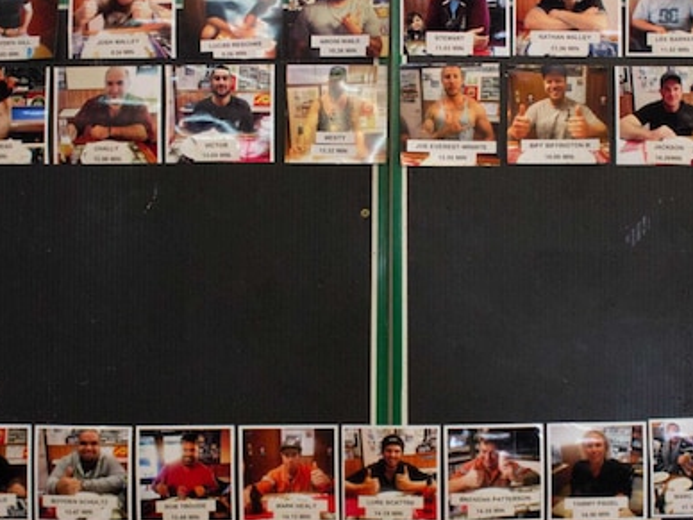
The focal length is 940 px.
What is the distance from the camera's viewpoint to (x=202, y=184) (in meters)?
1.42

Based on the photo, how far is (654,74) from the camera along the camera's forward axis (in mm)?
1388

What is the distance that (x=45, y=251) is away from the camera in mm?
1445

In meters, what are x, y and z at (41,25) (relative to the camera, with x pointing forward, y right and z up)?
(1.44, -0.46, 0.36)

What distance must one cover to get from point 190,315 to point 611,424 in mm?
651

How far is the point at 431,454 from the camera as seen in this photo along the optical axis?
1.42m

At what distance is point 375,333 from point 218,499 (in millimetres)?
344

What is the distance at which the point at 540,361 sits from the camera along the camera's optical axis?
4.62 feet

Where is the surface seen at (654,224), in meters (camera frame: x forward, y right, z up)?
(1.39, 0.46, 0.05)

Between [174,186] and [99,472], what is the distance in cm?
44

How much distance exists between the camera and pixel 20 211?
1.44 metres

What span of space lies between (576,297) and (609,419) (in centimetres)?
19

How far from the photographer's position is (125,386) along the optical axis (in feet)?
4.73

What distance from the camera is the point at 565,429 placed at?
1411mm

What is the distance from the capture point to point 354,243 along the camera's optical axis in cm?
141

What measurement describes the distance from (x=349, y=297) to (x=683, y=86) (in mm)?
591

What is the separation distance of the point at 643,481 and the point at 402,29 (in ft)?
2.51

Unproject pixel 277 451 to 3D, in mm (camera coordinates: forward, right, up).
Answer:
(1426, -102, -284)
